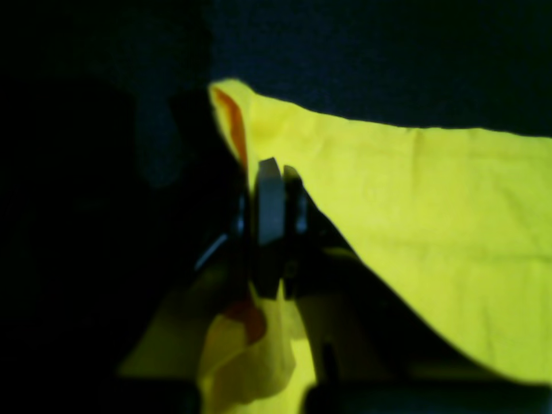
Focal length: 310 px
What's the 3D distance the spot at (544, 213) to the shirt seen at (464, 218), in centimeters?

4.7 cm.

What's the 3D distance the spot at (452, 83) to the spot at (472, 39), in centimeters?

2.5 cm.

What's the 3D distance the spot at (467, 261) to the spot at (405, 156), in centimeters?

6.1 cm.

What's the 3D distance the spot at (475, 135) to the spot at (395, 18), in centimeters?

7.1 cm.

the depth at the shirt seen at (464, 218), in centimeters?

15.8 cm.

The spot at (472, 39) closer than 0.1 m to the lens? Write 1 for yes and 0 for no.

0

